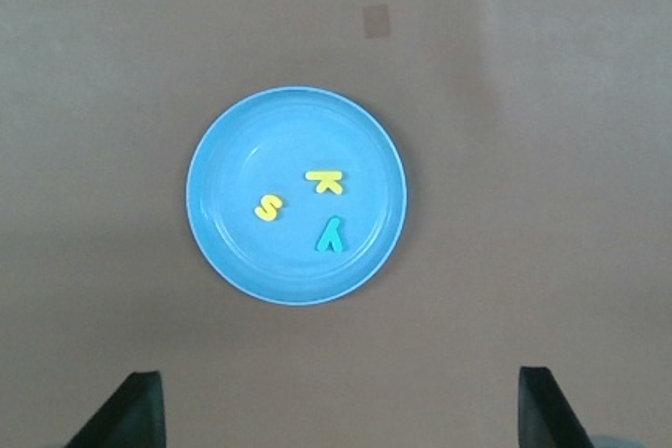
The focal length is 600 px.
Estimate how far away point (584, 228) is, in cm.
57.4
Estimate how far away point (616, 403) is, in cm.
58.4
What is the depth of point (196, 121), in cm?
56.2
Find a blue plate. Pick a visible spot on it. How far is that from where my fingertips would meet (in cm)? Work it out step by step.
Where the fingertips would meet: pixel (344, 381), depth ≈ 16.4 cm
Blue plate: pixel (230, 242), depth ≈ 55.9 cm
Ahead = object depth − fingertip depth = 55.9 − 16.4 = 39.5 cm
Right of the fingertips ≈ -13.1 cm
Down from the fingertips ≈ 2.0 cm
Straight-line distance = √(ahead² + right² + down²) = √(39.5² + (-13.1)² + 2.0²) = 41.7 cm
